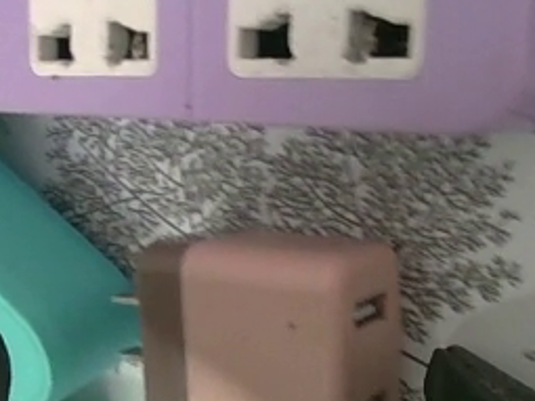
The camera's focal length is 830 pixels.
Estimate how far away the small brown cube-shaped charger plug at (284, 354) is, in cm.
15.6
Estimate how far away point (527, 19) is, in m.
0.103
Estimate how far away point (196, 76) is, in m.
0.138
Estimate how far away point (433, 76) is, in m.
0.112
